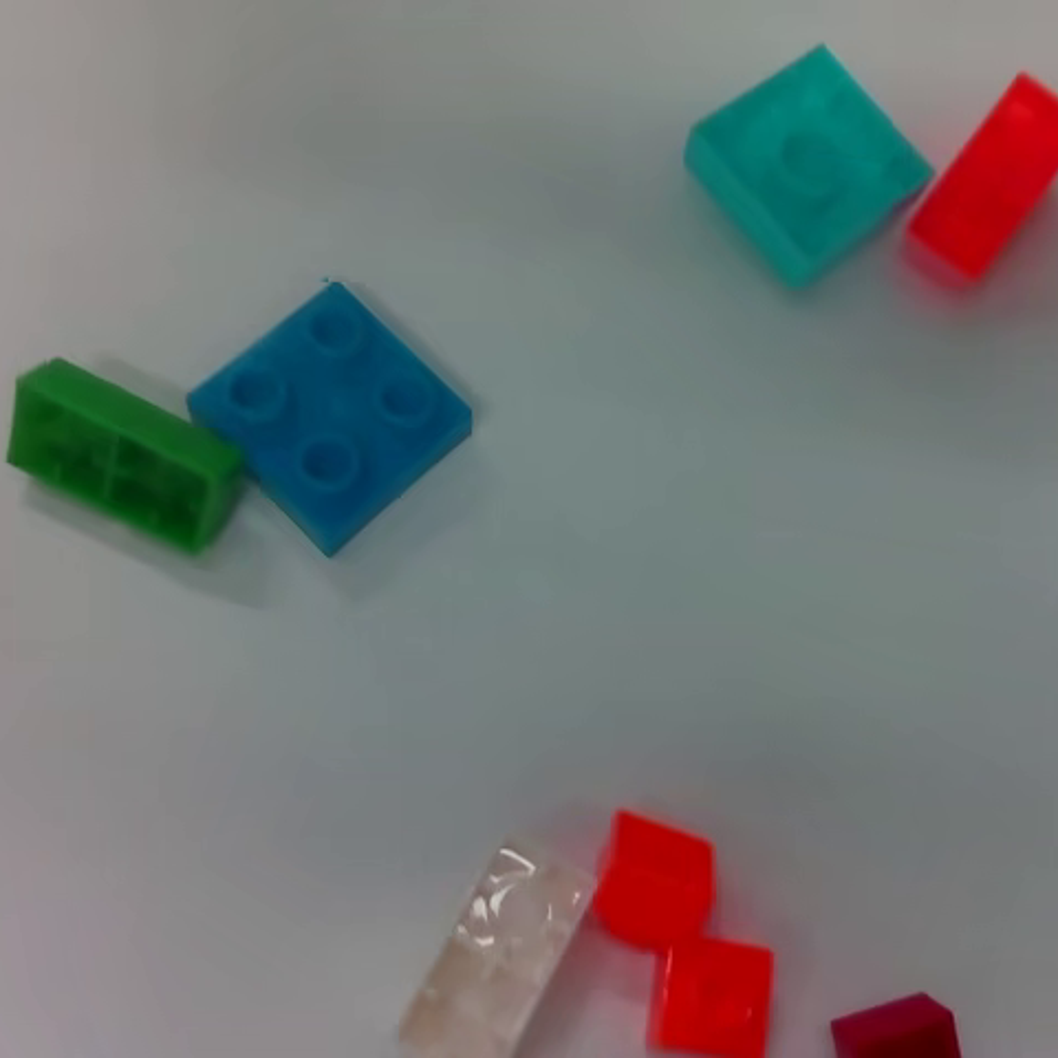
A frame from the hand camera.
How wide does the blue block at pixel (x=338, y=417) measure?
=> 3.2cm.
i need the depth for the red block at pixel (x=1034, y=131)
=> 22.9cm.
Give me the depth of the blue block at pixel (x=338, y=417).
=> 20.6cm.
